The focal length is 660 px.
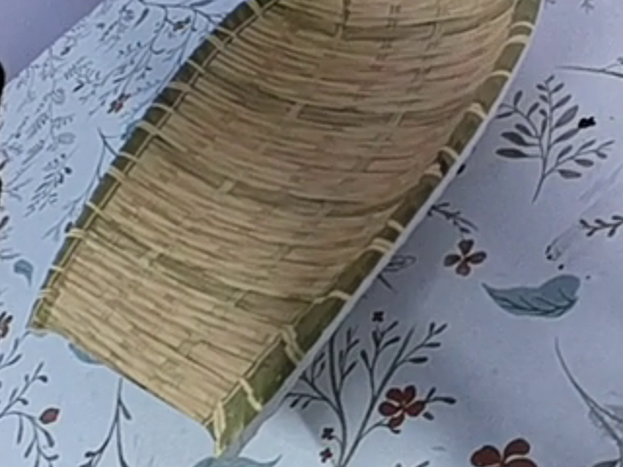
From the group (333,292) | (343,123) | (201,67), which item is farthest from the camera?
(201,67)

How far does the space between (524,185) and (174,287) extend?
0.394 feet

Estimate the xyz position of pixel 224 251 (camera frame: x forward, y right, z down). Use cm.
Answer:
(23.0, -3.0, 0.6)

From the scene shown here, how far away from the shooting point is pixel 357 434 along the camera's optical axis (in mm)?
178

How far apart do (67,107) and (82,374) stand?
0.838 ft

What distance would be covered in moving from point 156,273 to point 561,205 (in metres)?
0.14

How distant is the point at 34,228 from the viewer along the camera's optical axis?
0.35 m

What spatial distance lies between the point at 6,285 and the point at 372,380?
0.749 feet

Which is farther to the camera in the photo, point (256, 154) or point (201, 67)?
point (201, 67)

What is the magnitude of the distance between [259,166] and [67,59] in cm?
33.2

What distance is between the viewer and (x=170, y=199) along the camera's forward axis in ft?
0.86

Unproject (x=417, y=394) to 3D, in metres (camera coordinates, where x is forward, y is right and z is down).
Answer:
(0.176, 0.029, 0.044)

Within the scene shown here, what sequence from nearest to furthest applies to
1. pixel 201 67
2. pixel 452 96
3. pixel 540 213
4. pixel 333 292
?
pixel 333 292 → pixel 540 213 → pixel 452 96 → pixel 201 67

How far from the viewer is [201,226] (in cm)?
24.6

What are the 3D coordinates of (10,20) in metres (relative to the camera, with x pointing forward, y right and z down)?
(0.611, -0.310, -0.218)

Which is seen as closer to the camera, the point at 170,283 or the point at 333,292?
the point at 333,292

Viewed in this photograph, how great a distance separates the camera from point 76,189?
0.35 m

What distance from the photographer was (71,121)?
42.3 centimetres

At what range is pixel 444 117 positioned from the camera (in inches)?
8.52

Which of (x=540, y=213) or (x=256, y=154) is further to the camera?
(x=256, y=154)

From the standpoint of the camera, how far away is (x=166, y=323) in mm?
209

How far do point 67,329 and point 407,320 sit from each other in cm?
12.2

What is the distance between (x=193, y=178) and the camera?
0.875 ft
